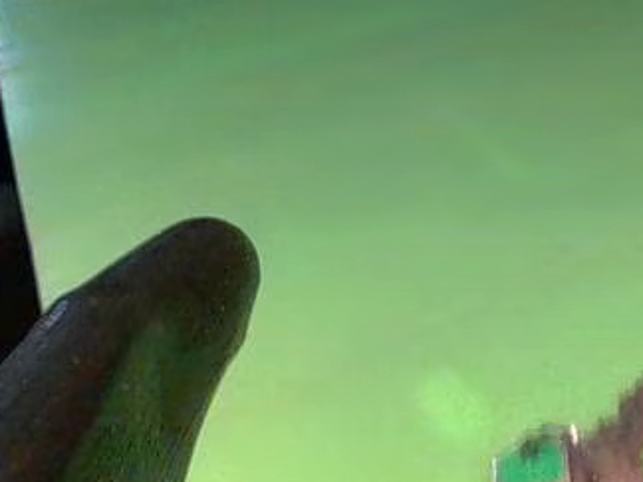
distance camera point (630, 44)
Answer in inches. 15.4
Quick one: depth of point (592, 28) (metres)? 0.411
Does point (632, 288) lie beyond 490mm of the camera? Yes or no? no
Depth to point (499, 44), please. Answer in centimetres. 40.7
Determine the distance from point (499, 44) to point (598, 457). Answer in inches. 10.3
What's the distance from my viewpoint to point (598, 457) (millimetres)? 201
